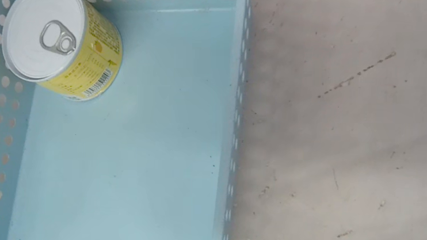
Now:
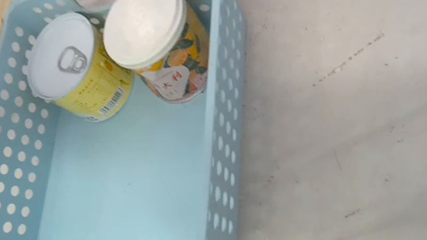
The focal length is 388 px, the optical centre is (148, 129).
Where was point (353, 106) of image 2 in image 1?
[356, 125]
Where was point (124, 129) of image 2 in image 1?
[110, 114]
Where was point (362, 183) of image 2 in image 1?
[358, 205]
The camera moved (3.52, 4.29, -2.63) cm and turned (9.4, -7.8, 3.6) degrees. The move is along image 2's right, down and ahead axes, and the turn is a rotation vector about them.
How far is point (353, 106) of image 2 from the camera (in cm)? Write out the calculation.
Same point in image 1: (356, 125)
Lens distortion: small
Without the rotation = (356, 125) rotated by (-9.4, 7.8, -3.6) degrees = (434, 175)
Parallax in x = 434 - 353 = 81 px
Pixels from centre = 434 - 148 = 286 px
Depth = (focal length * move right - pixels from centre * move ahead) / parallax = (388 * 3.52 - 286 * (-2.63)) / 81 = (1365.76 - (-752.18)) / 81 = 2117.94 / 81 = 26.1 cm
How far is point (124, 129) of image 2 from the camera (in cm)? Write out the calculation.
Same point in image 1: (110, 114)
Lens distortion: small
Without the rotation = (110, 114) rotated by (-9.4, 7.8, -3.6) degrees = (164, 179)
Parallax in y = 179 - 129 = 50 px
Pixels from centre = 179 - 129 = 50 px
Depth = (focal length * move down - pixels from centre * move ahead) / parallax = (388 * 4.29 - 50 * (-2.63)) / 50 = (1664.52 - (-131.5)) / 50 = 1796.02 / 50 = 35.9 cm
